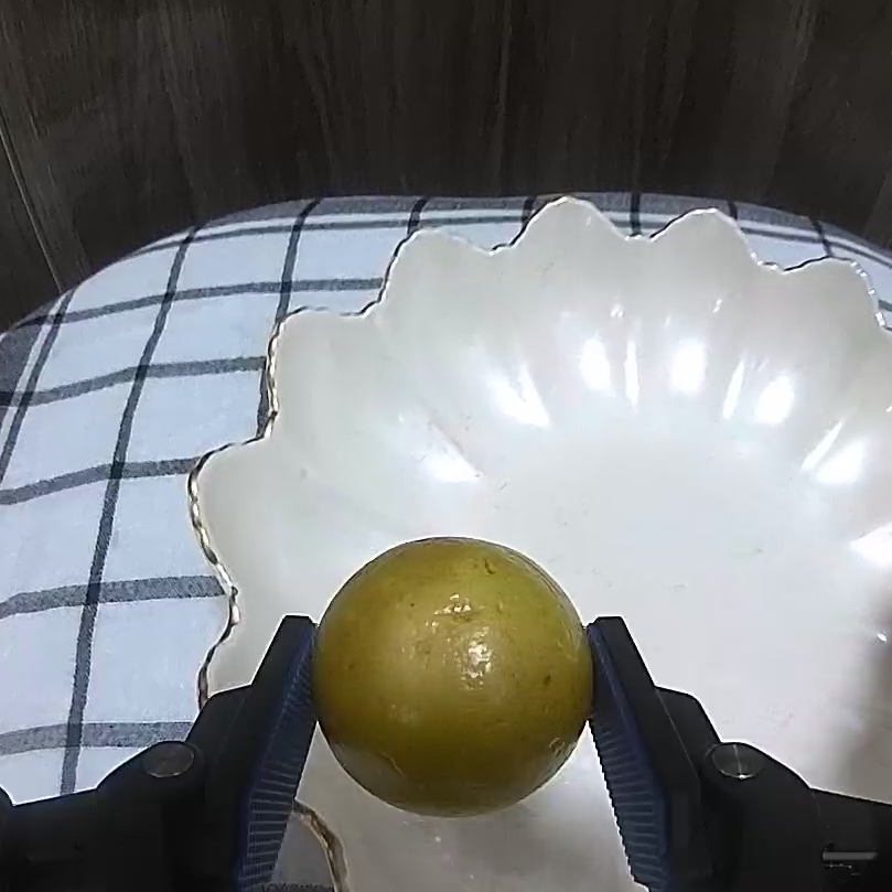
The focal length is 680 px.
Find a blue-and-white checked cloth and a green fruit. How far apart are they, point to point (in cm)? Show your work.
Blue-and-white checked cloth: at (63, 608), depth ≈ 21.2 cm
Green fruit: at (449, 657), depth ≈ 9.2 cm
Difference in the image plane ≈ 14.2 cm
Depth difference = 21.2 − 9.2 = 12.0 cm
Total distance = √(difference in the image plane² + depth difference²) = √(14.2² + 12.0²) = 18.6 cm
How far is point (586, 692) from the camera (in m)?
0.100
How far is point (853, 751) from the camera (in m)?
0.180
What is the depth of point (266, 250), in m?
0.338
